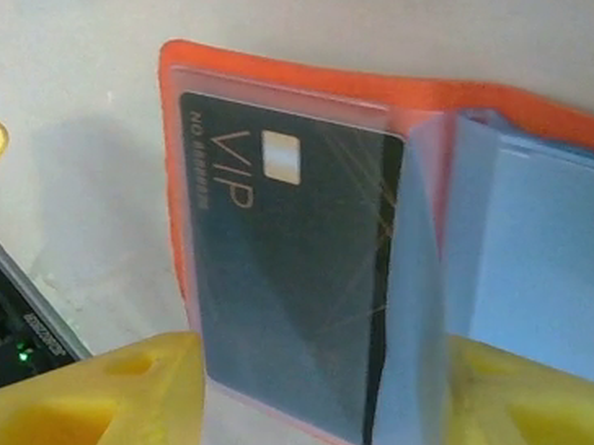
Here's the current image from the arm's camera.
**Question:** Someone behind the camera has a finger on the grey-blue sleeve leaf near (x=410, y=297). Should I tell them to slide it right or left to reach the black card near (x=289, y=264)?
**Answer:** left

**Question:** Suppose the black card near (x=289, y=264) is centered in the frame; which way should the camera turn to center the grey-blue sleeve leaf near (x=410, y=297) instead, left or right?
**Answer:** right

